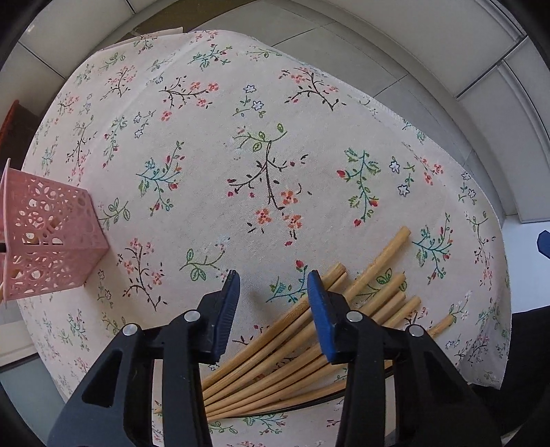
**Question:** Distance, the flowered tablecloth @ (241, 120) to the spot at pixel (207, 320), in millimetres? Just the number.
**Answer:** 131

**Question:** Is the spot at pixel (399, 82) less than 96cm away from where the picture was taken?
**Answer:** yes

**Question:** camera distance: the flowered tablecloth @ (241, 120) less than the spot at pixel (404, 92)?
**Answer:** yes

